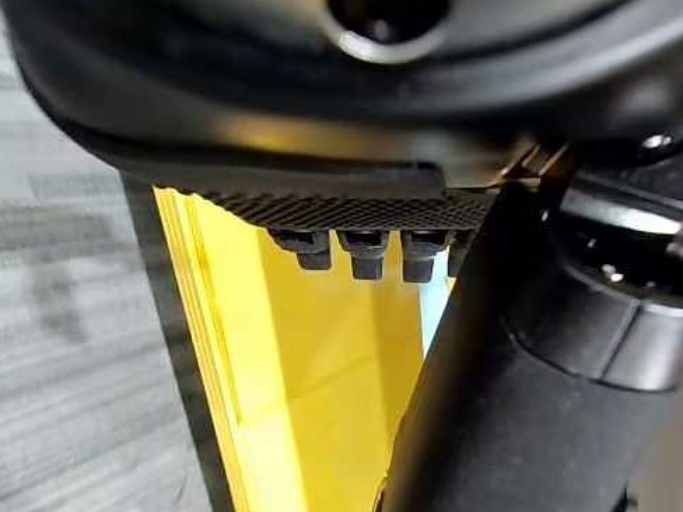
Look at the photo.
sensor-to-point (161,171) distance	2.7 in.
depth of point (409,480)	2.8 in.
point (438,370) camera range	2.7 in.
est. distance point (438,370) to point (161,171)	2.1 in.
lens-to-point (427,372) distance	2.8 in.
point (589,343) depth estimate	2.1 in.
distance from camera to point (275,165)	2.6 in.
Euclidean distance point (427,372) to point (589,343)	1.1 in.
